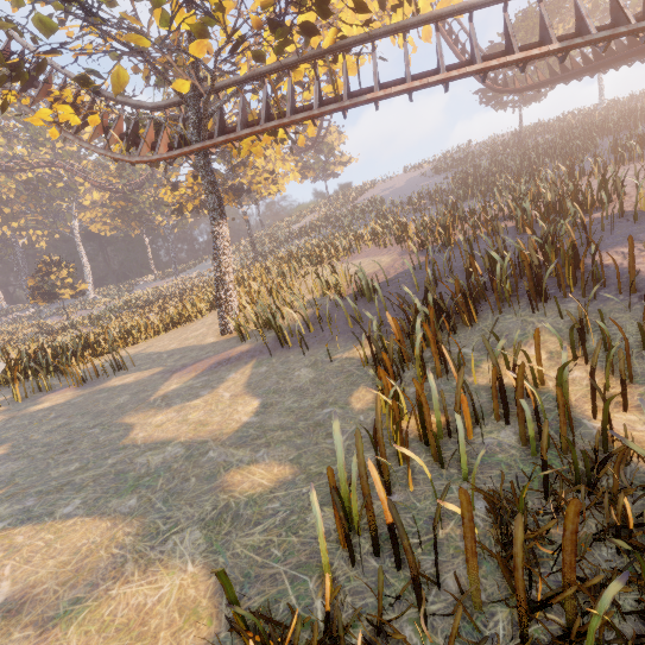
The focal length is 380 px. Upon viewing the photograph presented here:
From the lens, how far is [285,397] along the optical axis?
7385 mm

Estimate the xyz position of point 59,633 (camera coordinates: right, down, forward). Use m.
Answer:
(-2.14, 2.54, 2.91)

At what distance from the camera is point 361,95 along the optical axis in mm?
11896

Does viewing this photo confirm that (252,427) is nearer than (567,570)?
No

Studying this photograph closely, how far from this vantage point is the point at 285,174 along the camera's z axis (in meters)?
35.4

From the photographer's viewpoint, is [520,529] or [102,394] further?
[102,394]

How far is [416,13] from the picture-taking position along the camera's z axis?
11613 millimetres

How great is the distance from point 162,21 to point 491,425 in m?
11.1

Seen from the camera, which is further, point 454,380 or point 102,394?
point 102,394

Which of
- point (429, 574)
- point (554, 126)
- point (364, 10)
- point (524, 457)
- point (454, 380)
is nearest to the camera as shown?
point (429, 574)

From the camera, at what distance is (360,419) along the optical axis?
5.83 metres

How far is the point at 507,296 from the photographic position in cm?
763

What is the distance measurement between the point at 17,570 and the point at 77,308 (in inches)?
2345

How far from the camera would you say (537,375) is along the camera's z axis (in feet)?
18.7

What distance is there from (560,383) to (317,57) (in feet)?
38.6

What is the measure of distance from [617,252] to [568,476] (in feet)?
21.9

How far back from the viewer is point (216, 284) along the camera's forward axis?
545 inches

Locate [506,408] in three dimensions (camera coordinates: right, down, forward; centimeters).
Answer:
(228, 108, 476)

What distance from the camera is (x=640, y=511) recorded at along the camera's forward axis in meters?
3.20

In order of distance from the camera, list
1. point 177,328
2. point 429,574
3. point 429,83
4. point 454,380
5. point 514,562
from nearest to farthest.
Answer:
point 514,562, point 429,574, point 454,380, point 429,83, point 177,328

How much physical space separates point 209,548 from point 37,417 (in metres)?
8.68

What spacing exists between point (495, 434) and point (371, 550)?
232cm

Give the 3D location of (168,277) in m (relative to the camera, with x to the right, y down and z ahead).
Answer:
(-25.90, -7.38, 63.14)
